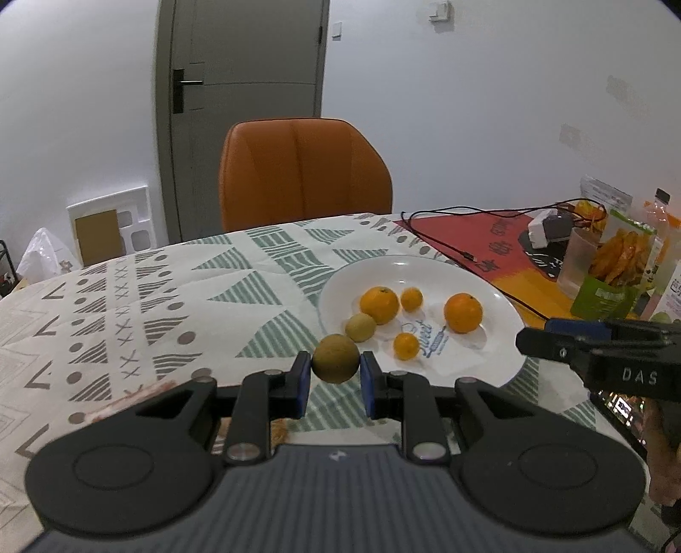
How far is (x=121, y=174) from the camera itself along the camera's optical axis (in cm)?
121.8

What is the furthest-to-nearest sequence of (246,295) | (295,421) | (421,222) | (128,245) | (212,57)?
(128,245) → (212,57) → (421,222) → (246,295) → (295,421)

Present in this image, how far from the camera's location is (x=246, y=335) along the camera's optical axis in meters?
0.285

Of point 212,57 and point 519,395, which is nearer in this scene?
point 519,395

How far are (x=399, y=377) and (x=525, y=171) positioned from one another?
87.3 centimetres

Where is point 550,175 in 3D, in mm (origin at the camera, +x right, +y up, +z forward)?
(568, 287, 664)

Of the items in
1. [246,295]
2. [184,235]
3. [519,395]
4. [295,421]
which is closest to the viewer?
[295,421]

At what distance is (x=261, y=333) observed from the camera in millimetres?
288

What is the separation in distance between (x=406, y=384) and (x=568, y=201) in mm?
816

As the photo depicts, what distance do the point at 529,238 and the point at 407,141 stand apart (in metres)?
0.713

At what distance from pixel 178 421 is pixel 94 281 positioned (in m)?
0.399

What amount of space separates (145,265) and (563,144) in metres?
0.933

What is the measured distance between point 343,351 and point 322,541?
0.332 feet

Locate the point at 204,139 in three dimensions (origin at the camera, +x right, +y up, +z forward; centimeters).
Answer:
(-66.0, 71.9, 135.8)

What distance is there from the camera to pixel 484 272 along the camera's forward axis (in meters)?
0.445

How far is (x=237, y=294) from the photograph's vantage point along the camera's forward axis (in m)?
0.338

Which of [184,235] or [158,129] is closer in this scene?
[158,129]

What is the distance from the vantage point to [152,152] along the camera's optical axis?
125.5 centimetres

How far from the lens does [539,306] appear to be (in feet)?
1.239

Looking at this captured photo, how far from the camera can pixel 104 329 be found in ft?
0.866

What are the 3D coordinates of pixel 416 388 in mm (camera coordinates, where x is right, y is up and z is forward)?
(25, -33, 93)

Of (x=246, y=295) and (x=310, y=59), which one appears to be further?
(x=310, y=59)

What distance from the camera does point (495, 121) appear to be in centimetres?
76.3
